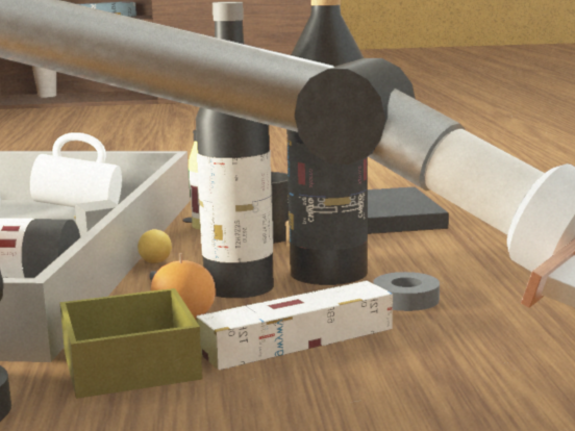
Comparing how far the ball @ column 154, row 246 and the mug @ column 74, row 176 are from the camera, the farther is the mug.
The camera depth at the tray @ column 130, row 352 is 785 mm.
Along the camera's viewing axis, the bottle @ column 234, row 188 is 976 mm out.
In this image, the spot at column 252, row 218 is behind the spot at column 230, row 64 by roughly 374 mm.
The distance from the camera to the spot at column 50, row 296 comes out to 853 mm.
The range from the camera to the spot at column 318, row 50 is 987 mm.
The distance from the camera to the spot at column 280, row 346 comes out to 852 mm.
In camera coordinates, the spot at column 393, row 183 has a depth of 1509 mm.
